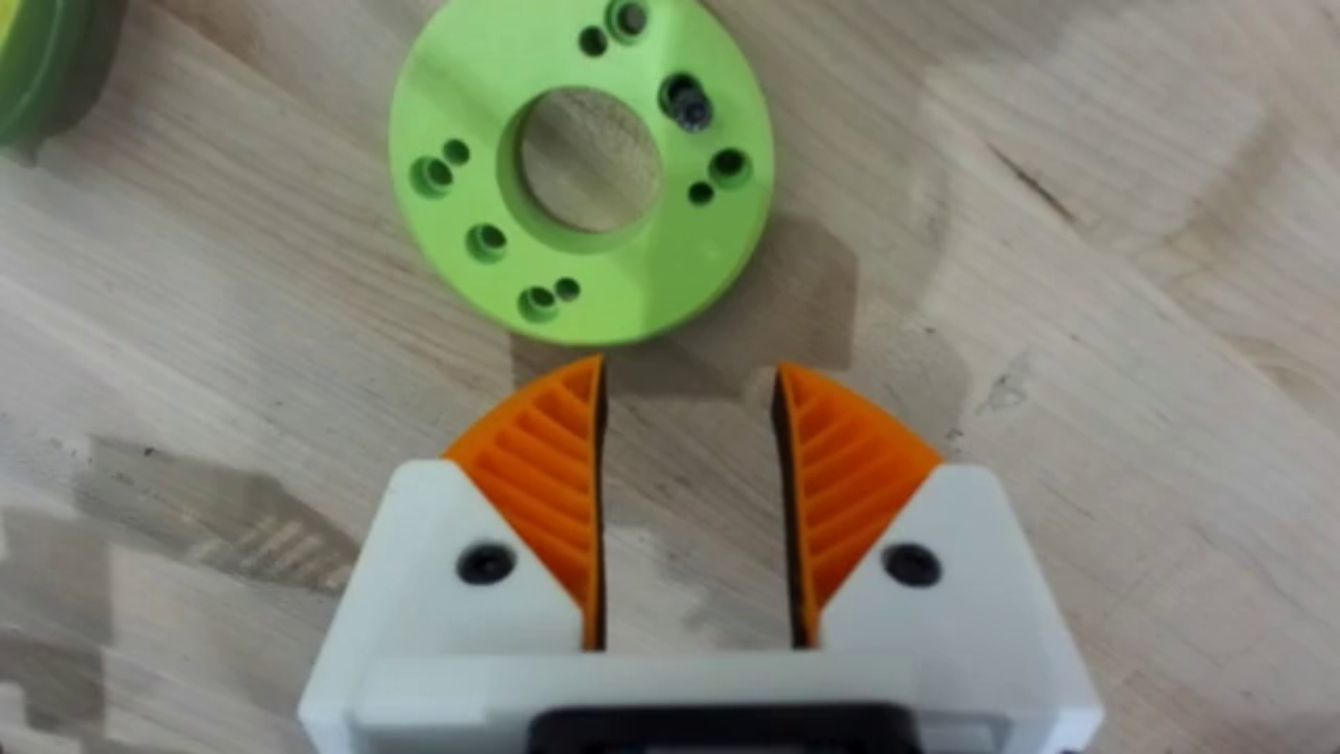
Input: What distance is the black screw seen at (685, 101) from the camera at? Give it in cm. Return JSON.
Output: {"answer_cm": 16.6}
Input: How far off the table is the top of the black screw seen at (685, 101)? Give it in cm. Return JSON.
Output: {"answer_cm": 2.2}
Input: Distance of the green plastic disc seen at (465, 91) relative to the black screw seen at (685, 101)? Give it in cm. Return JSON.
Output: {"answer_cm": 4.9}
